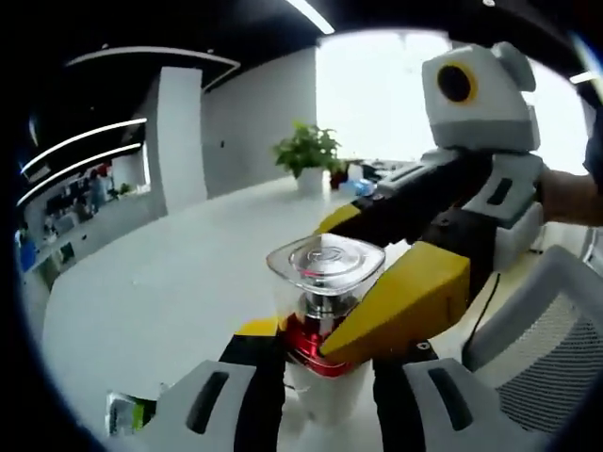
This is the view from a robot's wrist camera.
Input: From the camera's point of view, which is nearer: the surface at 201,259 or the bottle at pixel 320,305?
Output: The bottle at pixel 320,305
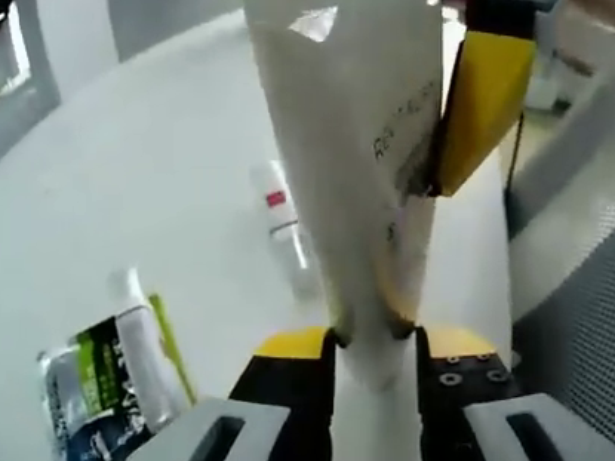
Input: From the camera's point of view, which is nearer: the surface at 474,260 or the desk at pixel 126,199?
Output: The surface at 474,260
